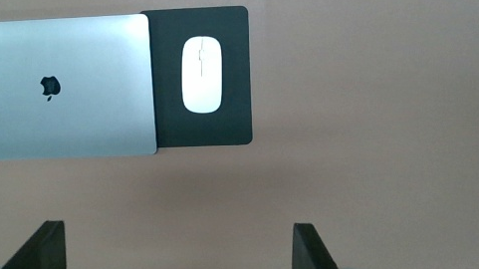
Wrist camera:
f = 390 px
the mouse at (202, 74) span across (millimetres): 59
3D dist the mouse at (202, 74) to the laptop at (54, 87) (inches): 9
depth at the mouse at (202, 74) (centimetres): 57
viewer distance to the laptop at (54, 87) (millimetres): 572
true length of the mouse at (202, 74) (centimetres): 11
